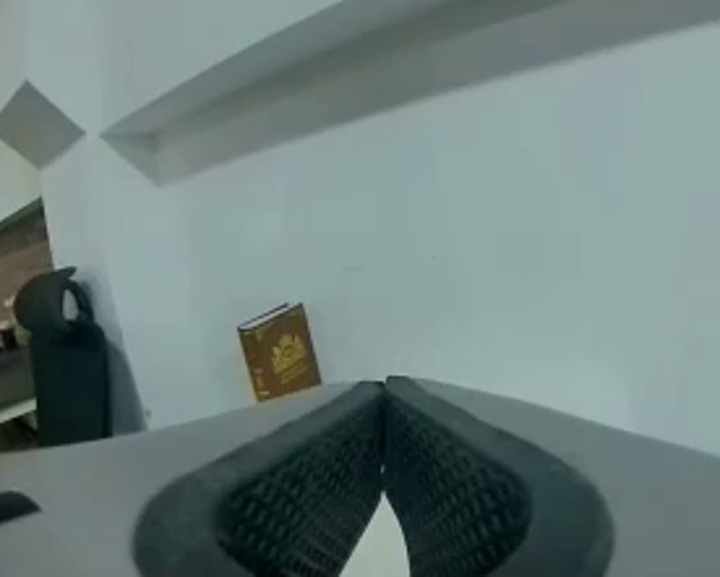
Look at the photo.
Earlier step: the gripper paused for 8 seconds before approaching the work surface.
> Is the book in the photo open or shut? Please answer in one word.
Shut
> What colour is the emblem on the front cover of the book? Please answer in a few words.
Gold or yellow
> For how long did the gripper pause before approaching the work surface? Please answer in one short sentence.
The gripper paused for 8 seconds.
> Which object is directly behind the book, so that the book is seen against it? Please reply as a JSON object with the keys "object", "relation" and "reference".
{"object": "book", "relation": "in front of", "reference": "white wall"}
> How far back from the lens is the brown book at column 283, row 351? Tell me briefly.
Somewhere near 79.5 centimetres.
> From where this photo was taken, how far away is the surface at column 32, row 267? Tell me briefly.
I'd say 166.4 centimetres.
